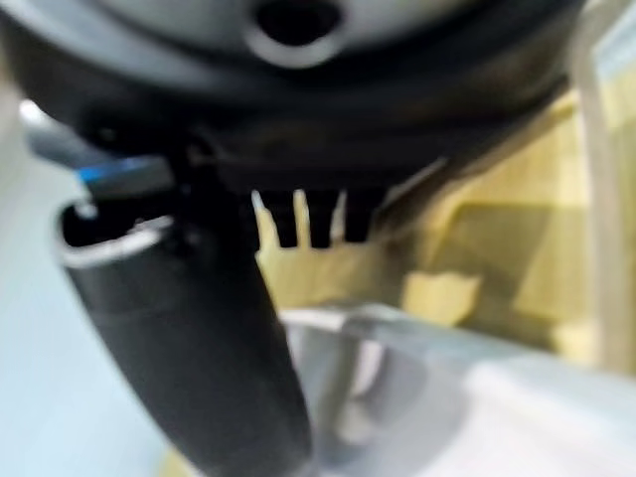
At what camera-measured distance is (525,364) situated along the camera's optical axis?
6.7 cm

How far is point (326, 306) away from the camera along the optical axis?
13.7 centimetres

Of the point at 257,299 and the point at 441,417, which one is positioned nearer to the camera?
the point at 257,299

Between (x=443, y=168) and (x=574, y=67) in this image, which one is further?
(x=443, y=168)

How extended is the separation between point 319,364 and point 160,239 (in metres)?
0.092

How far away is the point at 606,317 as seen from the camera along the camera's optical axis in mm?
61

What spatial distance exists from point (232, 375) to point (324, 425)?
6.5 centimetres

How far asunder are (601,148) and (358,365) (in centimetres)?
9.1

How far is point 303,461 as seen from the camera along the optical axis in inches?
3.39

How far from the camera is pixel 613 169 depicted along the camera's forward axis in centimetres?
6.7

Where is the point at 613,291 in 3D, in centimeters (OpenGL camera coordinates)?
(6.2, -0.9, -6.2)

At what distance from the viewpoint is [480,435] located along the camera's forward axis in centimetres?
6.9

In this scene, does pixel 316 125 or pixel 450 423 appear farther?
pixel 450 423

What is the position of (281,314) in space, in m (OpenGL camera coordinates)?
(-0.017, -0.033, -0.149)

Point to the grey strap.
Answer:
(447, 379)

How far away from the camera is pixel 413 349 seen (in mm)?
87

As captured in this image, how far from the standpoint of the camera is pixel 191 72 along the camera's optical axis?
0.135 feet

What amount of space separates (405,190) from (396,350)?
7.4 cm
